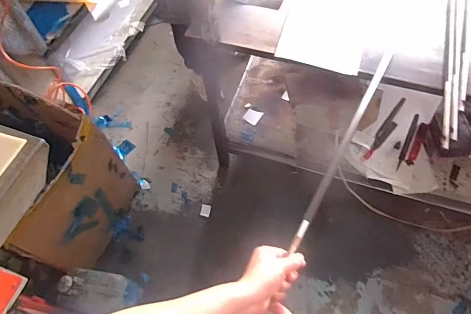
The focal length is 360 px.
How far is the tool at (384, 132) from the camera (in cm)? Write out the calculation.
Edges: (406, 99), (363, 158)
Physical size parallel to the image plane: about 30.4 cm
Size in the image = sqrt((406 - 363)^2 + (158 - 99)^2) = 73 px
Depth = focal length * physical size / size in the image = 360 * 30.4 / 73 = 149.9 cm
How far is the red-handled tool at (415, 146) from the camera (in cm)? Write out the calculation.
Edges: (427, 123), (408, 165)
Physical size parallel to the image plane: about 18.3 cm
Size in the image = sqrt((427 - 408)^2 + (165 - 123)^2) = 46 px
Depth = focal length * physical size / size in the image = 360 * 18.3 / 46 = 143.2 cm
